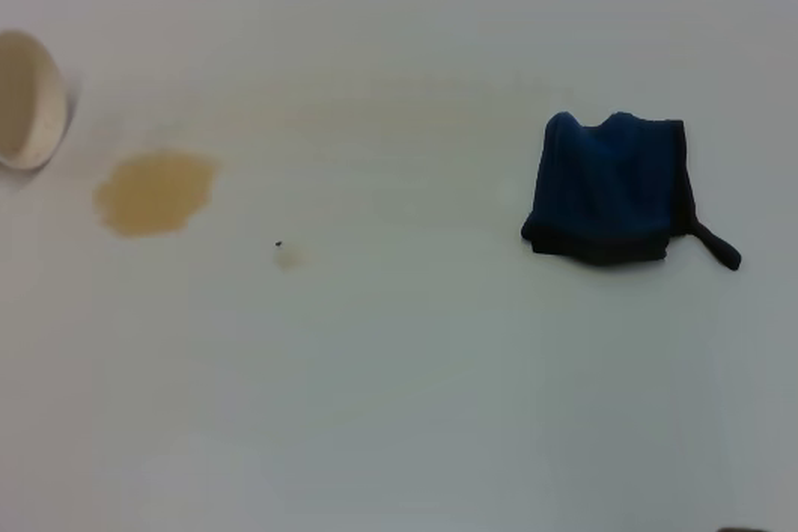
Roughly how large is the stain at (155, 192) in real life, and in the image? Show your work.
Actual span ≈ 7.6 cm
Opposite edges: (97, 204), (211, 182)
Apparent span = sqrt((211 - 97)^2 + (204 - 182)^2) = 116 px
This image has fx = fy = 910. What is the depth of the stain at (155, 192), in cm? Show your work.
Depth = focal length * actual span / apparent span = 910 * 7.6 / 116 = 59.6 cm
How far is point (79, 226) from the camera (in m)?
0.611
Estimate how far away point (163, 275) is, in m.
0.587
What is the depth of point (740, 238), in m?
0.591
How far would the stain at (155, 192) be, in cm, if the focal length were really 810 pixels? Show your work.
Depth = focal length * actual span / apparent span = 810 * 7.6 / 116 = 53.1 cm
